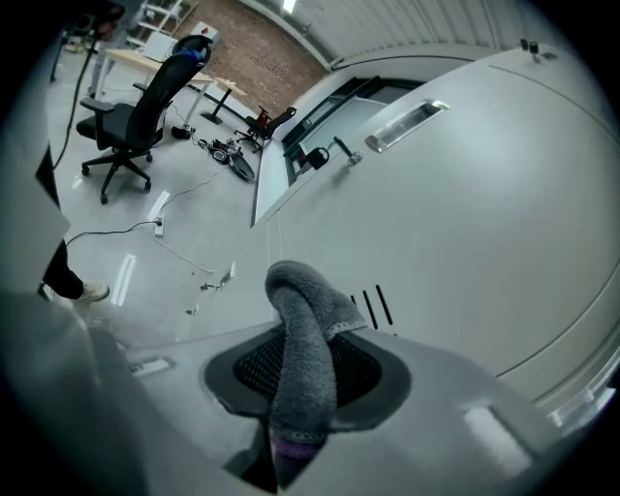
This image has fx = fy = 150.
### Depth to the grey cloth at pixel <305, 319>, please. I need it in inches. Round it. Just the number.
3

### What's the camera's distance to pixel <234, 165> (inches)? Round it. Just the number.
66

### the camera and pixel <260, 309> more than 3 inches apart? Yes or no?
yes

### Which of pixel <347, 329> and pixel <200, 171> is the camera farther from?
pixel <200, 171>

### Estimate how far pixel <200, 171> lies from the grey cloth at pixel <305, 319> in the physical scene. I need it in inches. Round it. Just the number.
77

